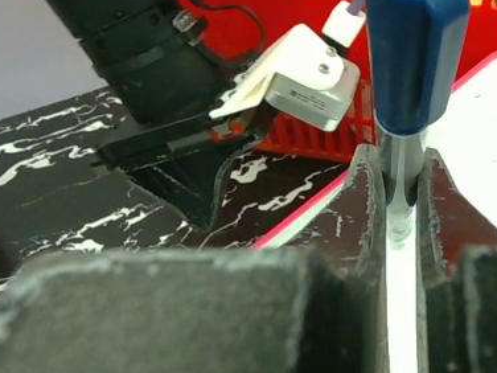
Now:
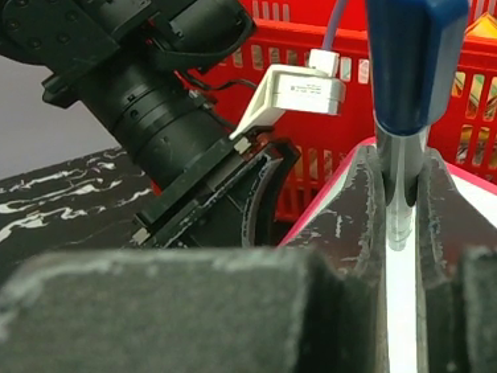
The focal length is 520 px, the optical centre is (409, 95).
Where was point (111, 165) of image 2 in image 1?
[119, 100]
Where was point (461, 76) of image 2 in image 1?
out of view
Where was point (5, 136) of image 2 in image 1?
[9, 72]
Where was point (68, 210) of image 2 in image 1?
[75, 149]
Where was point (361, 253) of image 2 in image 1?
on the gripper
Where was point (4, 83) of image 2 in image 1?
out of view
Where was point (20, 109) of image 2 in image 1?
[19, 41]
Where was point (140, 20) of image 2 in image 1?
moved
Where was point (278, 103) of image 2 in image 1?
moved
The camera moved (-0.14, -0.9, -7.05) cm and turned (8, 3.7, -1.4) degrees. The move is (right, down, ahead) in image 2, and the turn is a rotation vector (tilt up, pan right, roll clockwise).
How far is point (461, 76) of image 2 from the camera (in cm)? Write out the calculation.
Match in image 1: out of view, so can't triangulate
Depth ≈ 42.9 cm
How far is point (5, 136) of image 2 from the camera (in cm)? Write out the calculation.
Match in image 1: (9, 72)
Lens distortion: too large to triangulate
Depth ≈ 60.5 cm
